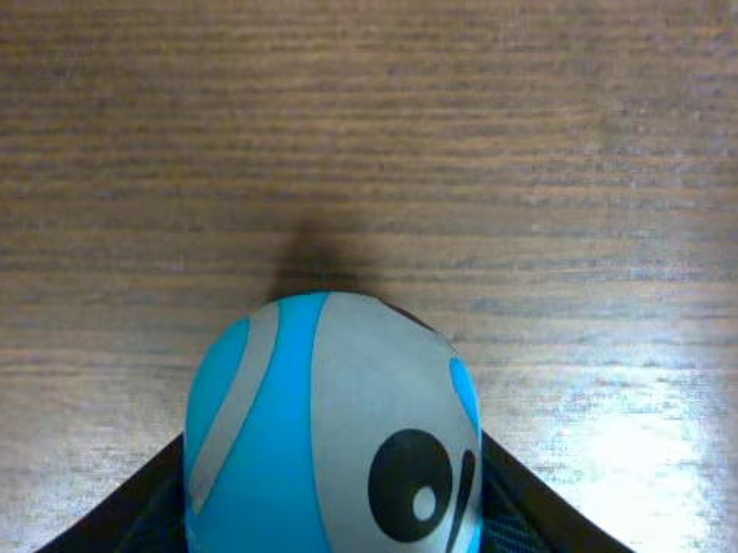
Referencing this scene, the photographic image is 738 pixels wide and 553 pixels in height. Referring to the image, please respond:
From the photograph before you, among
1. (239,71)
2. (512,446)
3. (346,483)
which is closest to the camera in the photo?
(346,483)

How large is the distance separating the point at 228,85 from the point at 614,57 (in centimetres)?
8.6

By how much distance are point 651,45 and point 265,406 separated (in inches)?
4.42

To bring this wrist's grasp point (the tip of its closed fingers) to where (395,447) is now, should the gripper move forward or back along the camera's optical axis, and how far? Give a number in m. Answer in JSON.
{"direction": "back", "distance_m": 0.026}

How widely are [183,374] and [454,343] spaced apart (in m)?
0.069

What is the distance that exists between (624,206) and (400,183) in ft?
0.174

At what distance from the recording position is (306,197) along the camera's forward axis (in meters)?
0.117

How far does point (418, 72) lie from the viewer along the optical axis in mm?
112

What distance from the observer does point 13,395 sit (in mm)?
124

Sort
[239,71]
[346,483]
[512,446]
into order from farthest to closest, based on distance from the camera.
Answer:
[512,446]
[239,71]
[346,483]

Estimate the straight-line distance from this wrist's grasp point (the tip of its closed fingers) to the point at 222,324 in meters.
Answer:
0.046

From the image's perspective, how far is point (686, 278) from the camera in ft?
0.410

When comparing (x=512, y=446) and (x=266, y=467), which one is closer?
(x=266, y=467)

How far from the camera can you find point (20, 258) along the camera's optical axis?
116 mm

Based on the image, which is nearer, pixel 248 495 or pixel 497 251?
pixel 248 495

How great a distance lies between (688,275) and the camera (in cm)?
12.5

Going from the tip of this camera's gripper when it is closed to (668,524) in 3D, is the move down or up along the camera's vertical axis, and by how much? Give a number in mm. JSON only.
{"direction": "down", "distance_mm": 34}

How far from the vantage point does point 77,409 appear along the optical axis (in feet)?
0.411

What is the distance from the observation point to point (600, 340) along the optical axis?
12.7 centimetres

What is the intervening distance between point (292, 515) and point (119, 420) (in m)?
0.083

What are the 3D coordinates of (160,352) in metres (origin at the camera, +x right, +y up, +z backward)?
(-0.053, -0.019, -0.123)

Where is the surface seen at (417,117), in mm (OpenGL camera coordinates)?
(11, 36, -114)

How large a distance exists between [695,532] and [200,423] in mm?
141

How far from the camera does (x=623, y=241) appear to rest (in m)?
0.122

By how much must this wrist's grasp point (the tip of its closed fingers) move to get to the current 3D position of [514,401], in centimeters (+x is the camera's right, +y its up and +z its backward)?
(4.4, 0.2, -3.5)

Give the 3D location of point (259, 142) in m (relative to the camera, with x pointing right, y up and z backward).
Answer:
(-0.025, 0.031, -0.113)

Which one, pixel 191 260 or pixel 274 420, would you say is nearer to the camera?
pixel 274 420
